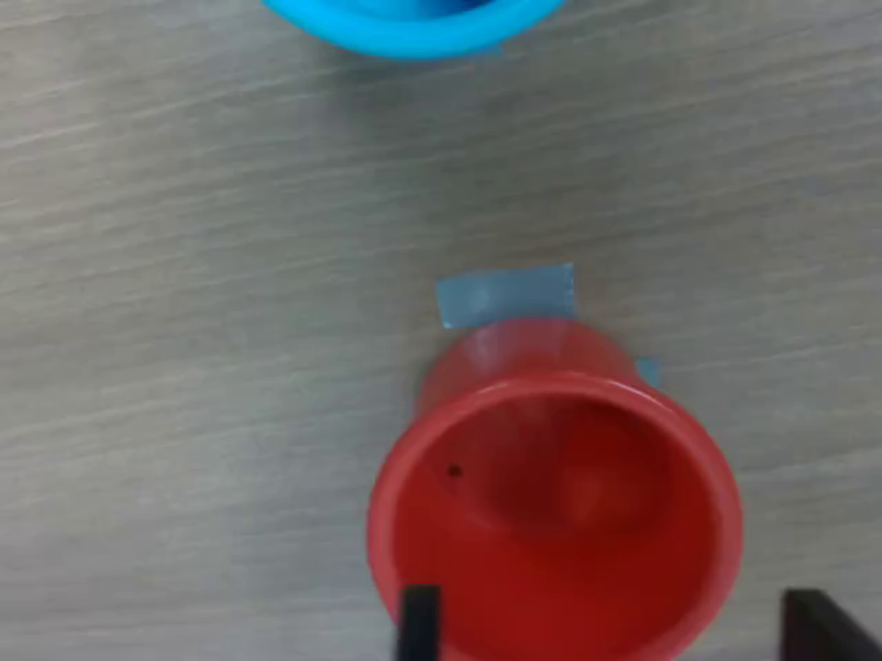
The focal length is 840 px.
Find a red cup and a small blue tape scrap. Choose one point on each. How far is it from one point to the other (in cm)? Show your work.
Red cup: pixel (549, 489), depth ≈ 28.2 cm
Small blue tape scrap: pixel (478, 296), depth ≈ 27.1 cm
Offset in the image plane ≈ 6.9 cm
Depth offset = 28.2 − 27.1 = 1.1 cm
Total distance = √(offset in the image plane² + depth offset²) = √(6.9² + 1.1²) = 7.0 cm
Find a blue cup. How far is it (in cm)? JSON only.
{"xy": [387, 28], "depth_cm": 17.4}
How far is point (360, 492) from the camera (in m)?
0.296
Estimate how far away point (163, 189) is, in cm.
26.2
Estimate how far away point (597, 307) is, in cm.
27.1
